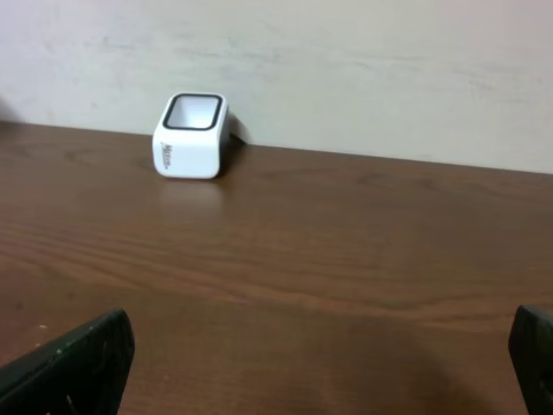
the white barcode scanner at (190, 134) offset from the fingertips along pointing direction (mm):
404
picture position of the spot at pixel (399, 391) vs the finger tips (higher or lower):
lower
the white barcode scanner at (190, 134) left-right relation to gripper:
left
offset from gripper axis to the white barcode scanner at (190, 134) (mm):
left: 166, down: 45
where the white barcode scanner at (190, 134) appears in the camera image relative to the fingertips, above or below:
above
